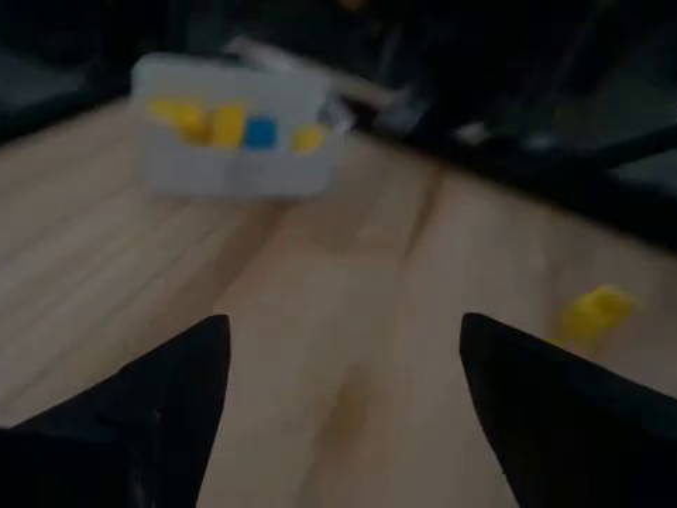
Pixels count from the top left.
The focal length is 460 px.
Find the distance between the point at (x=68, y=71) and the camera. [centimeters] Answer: 252.4
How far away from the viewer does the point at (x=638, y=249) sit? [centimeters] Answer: 57.5
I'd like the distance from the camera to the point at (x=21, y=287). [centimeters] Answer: 30.2
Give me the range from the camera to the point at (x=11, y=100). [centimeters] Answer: 213.6
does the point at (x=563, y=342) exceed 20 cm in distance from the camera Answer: yes
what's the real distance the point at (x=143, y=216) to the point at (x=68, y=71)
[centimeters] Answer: 274.3
